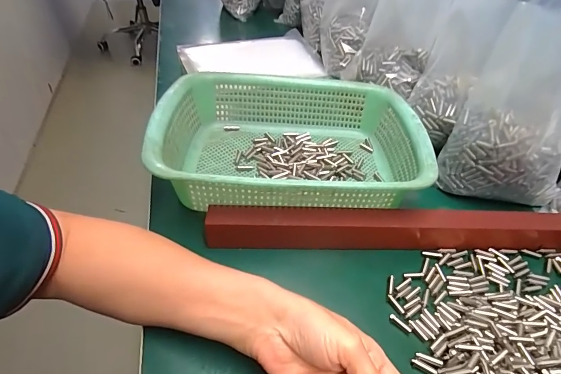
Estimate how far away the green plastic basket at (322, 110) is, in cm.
42.1
